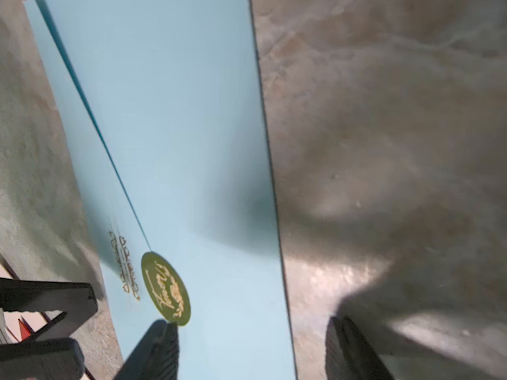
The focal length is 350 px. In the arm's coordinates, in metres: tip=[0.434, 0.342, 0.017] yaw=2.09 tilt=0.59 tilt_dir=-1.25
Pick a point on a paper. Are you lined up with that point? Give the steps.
Paper: pixel (142, 29)
Going straight down, the gripper lands at: (274, 300)
Offset right in the picture: about -0.052 m
Offset up in the picture: about 0.072 m
Picture right, in the arm's axes = (cos(yaw), sin(yaw)) = (cos(2.09), sin(2.09)) = (-0.496, 0.868)
Picture up, in the arm's axes = (-sin(yaw), cos(yaw)) = (-0.868, -0.496)
Move = offset right * picture right + offset up * picture up = -0.052 * (-0.496, 0.868) + 0.072 * (-0.868, -0.496) = (-0.037, -0.081) m
Target = tip + move = (0.434, 0.342) + (-0.037, -0.081) = (0.397, 0.261) m
Length of the move = sqrt((-0.037)^2 + (-0.081)^2) = 0.089 m
Lined up (within 0.02 m)? 0.089 >= 0.02, so no
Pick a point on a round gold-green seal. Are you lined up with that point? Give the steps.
Round gold-green seal: pixel (162, 281)
Going straight down, the gripper lands at: (274, 300)
Offset right in the picture: about -0.054 m
Offset up in the picture: about -0.021 m (measured parallel to the ground, though from here the point appears above the landing spot)
Picture right, in the arm's axes = (cos(yaw), sin(yaw)) = (cos(2.09), sin(2.09)) = (-0.496, 0.868)
Picture up, in the arm's axes = (-sin(yaw), cos(yaw)) = (-0.868, -0.496)
Move = offset right * picture right + offset up * picture up = -0.054 * (-0.496, 0.868) + (-0.021) * (-0.868, -0.496) = (0.045, -0.036) m
Target = tip + move = (0.434, 0.342) + (0.045, -0.036) = (0.479, 0.306) m
Length of the move = sqrt(0.045^2 + (-0.036)^2) = 0.058 m
Lined up (within 0.02 m)? 0.058 >= 0.02, so no
